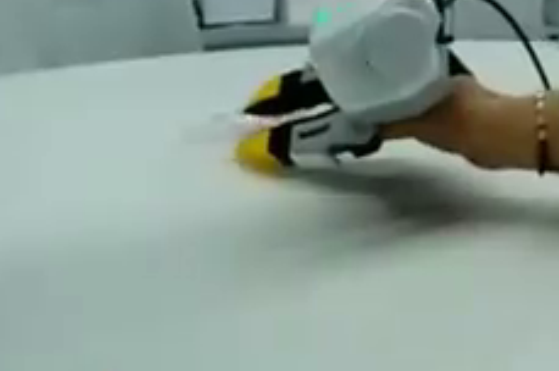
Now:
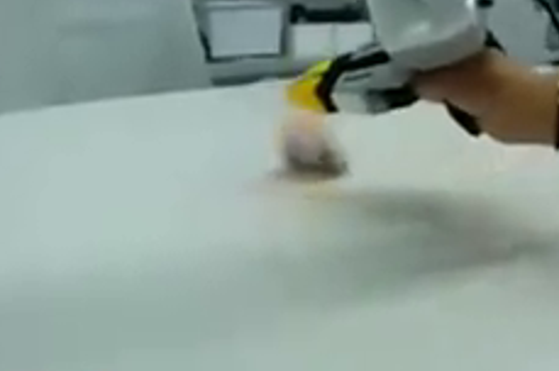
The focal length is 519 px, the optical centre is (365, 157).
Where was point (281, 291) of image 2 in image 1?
[277, 260]
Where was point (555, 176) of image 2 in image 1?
hidden
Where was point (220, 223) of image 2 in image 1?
[211, 186]
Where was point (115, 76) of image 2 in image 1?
[105, 40]
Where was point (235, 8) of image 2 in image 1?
out of view
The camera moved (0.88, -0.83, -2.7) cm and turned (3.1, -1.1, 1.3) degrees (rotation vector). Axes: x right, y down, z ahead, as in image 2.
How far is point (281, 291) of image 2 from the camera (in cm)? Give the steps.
Same point in image 1: (277, 260)
Lens distortion: small
Without the rotation = (277, 260) rotated by (-3.1, 1.1, -1.3) degrees = (289, 291)
Parallax in x = 289 - 281 = 8 px, too small to triangulate
Depth by eye ≈ 28.8 cm
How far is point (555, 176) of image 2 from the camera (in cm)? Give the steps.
Same point in image 1: hidden, so can't triangulate
Depth by eye ≈ 48.8 cm
